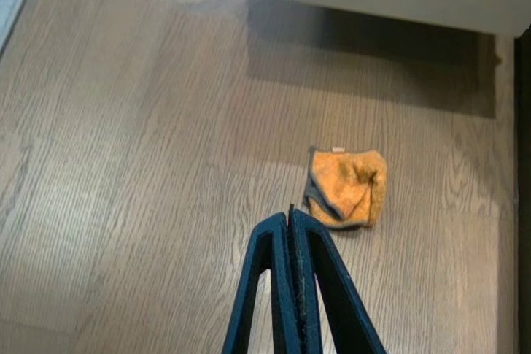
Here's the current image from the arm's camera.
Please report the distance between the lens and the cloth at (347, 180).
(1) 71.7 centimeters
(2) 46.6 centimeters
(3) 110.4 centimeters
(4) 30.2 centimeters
(1) 71.7 centimeters
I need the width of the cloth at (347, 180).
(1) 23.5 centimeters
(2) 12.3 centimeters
(2) 12.3 centimeters
